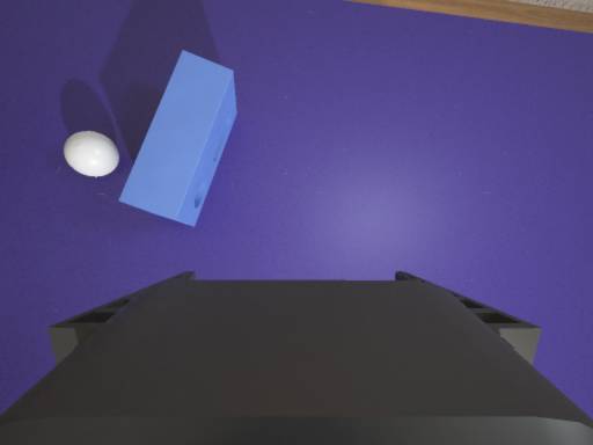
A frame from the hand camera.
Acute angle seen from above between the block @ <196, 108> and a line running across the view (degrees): 72°
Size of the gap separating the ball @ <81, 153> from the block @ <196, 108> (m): 0.040 meters
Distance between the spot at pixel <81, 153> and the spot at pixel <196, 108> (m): 0.106 meters
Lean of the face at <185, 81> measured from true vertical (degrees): 90°
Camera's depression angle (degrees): 78°
